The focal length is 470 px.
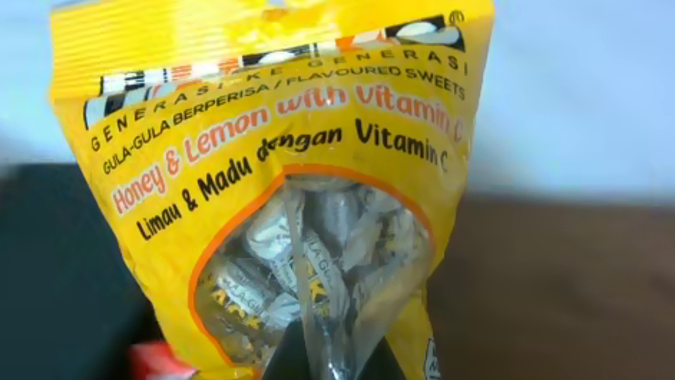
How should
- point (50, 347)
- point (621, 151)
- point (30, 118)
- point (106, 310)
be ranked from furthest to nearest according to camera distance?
point (30, 118) → point (621, 151) → point (106, 310) → point (50, 347)

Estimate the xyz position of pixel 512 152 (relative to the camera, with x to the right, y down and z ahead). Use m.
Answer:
(0.142, -0.030, 0.381)

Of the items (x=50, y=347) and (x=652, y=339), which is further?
(x=652, y=339)

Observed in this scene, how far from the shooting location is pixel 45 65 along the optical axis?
383mm

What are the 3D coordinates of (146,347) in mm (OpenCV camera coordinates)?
(-113, 94, 272)

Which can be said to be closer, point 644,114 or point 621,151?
point 644,114

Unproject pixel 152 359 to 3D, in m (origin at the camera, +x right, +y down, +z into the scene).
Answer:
(-0.109, 0.100, 0.270)

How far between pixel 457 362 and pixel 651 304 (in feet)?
0.490

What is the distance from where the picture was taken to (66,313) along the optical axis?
29.1 cm

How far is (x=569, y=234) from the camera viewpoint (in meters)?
0.378

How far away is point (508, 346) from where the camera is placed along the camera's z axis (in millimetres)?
321

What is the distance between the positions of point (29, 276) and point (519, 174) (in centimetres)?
39.0

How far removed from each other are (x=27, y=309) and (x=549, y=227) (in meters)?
0.387

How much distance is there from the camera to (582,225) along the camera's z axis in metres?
0.383

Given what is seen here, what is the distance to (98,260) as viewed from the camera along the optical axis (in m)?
0.346

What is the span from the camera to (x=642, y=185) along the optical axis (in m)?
0.392

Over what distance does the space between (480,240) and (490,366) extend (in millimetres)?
102

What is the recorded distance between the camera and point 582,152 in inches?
14.78

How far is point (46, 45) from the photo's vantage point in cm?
36.6

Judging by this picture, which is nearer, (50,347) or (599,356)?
(50,347)

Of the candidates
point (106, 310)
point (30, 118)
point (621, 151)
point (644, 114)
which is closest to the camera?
point (106, 310)

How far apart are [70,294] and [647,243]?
0.429 m

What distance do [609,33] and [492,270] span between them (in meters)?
0.181
